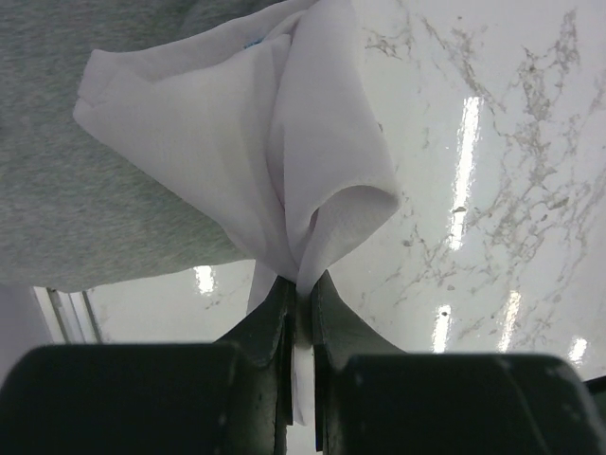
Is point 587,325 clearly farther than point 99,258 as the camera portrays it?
Yes

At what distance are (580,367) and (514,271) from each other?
0.246m

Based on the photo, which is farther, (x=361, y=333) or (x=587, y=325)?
(x=587, y=325)

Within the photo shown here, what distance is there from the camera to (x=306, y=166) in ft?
0.413

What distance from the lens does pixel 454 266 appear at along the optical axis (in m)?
0.397

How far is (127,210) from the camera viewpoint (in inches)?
10.00

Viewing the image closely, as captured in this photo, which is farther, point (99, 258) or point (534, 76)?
point (534, 76)

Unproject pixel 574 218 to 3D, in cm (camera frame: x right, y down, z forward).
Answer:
(30.0, -1.2, 41.5)

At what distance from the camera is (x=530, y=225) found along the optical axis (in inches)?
15.83

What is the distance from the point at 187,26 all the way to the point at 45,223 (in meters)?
0.162

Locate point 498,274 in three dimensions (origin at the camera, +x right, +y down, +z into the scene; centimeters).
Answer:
(21.5, 5.1, 41.7)

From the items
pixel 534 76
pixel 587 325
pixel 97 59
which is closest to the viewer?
pixel 97 59

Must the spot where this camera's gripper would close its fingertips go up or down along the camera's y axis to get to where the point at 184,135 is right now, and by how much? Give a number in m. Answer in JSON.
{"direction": "up", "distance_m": 0.057}

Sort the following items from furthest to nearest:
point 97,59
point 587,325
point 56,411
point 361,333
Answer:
1. point 587,325
2. point 97,59
3. point 361,333
4. point 56,411

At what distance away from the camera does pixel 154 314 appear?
0.328 meters

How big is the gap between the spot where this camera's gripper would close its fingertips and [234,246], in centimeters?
14.6

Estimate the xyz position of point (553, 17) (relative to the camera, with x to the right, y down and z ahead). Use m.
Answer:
(0.211, -0.182, 0.317)

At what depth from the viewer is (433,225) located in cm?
36.8

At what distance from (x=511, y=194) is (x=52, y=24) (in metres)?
0.402

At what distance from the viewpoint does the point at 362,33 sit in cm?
28.2

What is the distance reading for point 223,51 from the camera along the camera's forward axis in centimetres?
19.2

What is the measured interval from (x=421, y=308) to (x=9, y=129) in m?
0.387

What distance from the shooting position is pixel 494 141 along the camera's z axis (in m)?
0.350

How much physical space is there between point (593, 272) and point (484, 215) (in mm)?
205

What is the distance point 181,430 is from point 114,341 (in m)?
0.348

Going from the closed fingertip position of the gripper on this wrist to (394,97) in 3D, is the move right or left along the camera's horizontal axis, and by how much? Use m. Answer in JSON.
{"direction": "right", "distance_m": 0.073}

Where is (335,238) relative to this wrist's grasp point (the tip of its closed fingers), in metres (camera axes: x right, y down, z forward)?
(0.011, -0.016, -0.027)
